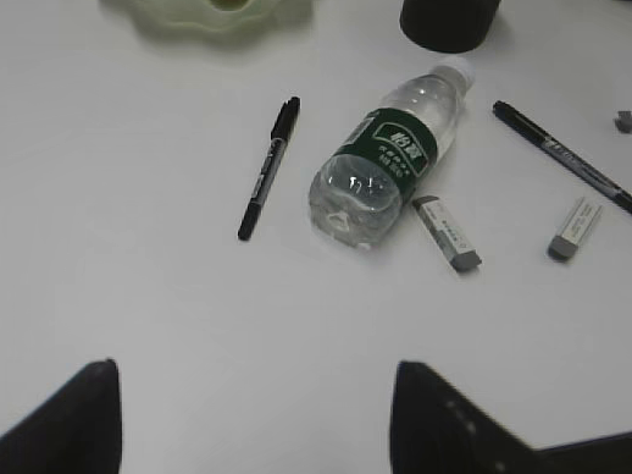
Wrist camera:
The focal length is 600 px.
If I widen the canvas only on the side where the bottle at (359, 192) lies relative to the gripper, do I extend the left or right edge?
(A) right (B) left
A
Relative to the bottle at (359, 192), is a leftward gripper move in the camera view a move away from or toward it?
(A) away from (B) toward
A
